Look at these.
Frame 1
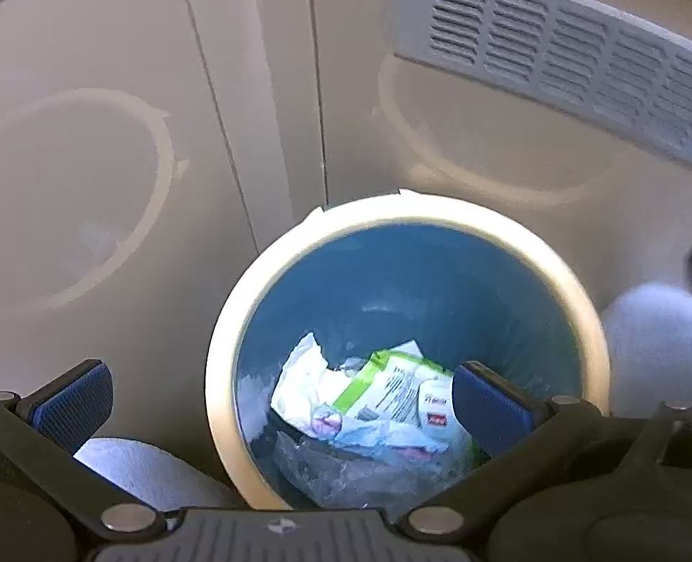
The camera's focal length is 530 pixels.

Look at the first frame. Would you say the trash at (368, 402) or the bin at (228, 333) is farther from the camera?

trash

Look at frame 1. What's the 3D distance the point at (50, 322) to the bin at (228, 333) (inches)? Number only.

5.2

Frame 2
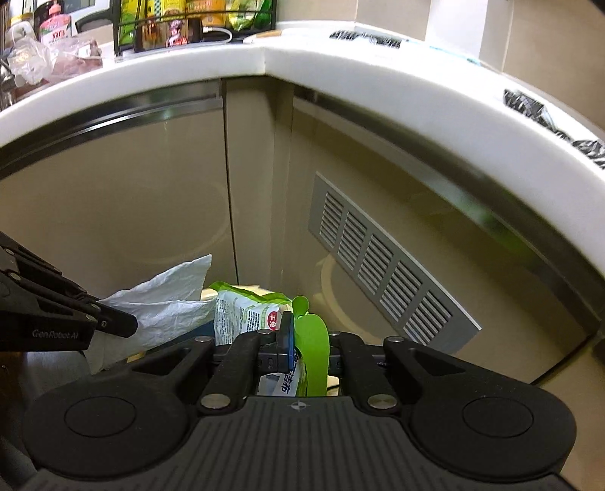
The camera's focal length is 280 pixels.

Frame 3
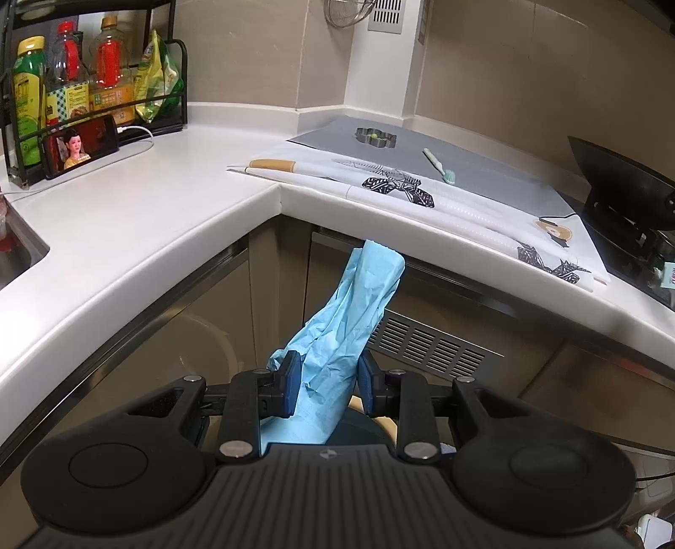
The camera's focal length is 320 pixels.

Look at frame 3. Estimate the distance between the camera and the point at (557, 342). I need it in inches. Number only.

12.7

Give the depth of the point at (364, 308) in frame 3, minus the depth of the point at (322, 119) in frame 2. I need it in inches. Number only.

-4.9

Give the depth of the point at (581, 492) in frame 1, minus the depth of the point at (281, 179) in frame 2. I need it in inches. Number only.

-12.7

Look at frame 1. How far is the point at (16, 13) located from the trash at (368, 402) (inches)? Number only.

16.9

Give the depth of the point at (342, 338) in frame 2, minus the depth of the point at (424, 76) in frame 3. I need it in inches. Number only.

-26.1

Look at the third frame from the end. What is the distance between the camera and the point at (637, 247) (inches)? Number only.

14.9

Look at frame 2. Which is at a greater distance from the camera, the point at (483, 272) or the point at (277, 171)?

point at (277, 171)

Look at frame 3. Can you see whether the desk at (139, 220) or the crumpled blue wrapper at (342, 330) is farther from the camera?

desk

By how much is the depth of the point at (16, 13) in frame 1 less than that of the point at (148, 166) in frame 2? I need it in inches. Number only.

3.9

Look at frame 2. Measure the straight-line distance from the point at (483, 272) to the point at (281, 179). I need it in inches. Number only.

11.6

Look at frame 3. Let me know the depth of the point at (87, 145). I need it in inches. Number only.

15.7

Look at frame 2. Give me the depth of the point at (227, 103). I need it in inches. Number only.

11.6

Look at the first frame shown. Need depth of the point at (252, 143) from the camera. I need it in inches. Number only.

18.3

